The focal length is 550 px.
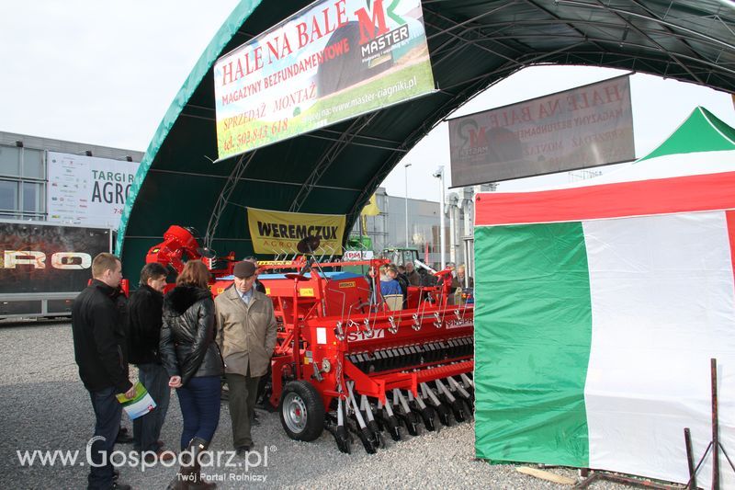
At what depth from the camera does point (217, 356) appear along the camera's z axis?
12.6ft

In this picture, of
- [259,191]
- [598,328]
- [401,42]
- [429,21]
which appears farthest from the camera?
[259,191]

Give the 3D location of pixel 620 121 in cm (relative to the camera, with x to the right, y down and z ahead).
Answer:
(475, -231, 1027)

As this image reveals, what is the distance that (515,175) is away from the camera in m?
11.8

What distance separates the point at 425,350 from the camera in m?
6.25

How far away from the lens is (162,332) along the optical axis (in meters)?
3.83

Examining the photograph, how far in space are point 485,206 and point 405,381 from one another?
71.0 inches

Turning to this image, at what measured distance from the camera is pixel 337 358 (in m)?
5.07

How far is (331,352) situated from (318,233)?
982 centimetres

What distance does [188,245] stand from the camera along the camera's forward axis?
8.92 metres

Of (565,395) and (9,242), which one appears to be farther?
(9,242)

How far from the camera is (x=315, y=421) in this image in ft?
16.2

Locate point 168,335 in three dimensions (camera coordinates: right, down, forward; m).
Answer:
(-1.37, 0.62, 3.77)

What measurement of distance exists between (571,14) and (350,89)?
4.82m

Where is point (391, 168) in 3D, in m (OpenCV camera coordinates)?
(0.66, -2.06, 14.80)

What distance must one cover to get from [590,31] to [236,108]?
642cm

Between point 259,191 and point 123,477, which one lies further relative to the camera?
point 259,191

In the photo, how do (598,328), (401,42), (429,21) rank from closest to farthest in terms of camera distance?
(598,328), (401,42), (429,21)

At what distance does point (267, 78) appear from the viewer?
24.6ft

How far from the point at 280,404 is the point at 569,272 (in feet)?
9.67

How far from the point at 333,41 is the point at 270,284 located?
300 centimetres

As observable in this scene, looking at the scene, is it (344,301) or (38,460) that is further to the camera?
(344,301)

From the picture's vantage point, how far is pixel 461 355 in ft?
21.7
